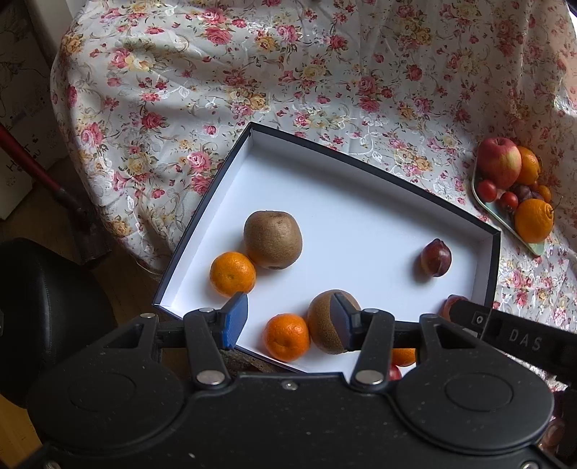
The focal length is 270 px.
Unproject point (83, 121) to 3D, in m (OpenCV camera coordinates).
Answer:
(-0.219, -0.120, 0.202)

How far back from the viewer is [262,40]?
0.248 meters

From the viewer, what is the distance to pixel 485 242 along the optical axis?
10.64 inches

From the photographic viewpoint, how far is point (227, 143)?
308mm

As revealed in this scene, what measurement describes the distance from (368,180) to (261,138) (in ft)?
0.418

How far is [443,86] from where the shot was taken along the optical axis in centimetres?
31.0

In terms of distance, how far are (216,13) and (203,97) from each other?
10.5 centimetres

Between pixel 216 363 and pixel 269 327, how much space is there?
161 millimetres

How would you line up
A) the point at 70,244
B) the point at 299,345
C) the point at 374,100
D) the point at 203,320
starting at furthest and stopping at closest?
the point at 70,244, the point at 374,100, the point at 299,345, the point at 203,320

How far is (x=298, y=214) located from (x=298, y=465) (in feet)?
0.839

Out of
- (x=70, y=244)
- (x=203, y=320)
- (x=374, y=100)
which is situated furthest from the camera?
(x=70, y=244)

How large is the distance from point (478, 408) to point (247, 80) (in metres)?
0.355

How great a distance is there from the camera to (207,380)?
5.7cm

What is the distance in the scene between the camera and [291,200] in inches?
11.32

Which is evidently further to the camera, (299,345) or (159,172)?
(159,172)

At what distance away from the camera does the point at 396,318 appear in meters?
0.253

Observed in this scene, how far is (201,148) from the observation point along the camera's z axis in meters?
0.298

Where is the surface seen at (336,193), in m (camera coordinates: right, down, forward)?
(0.050, -0.045, 0.293)

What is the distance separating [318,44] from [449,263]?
30.3cm

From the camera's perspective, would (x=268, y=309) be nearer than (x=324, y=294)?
No

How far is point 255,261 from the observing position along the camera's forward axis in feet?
0.783

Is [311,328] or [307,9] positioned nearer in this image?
[311,328]

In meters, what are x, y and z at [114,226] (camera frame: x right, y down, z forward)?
(-0.213, -0.010, 0.274)
